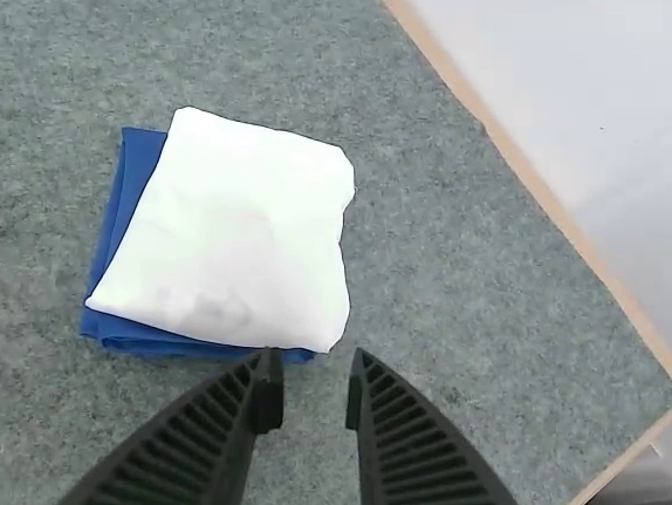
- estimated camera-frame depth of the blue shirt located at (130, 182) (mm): 310
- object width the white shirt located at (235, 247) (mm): 121
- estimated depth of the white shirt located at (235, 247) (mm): 295
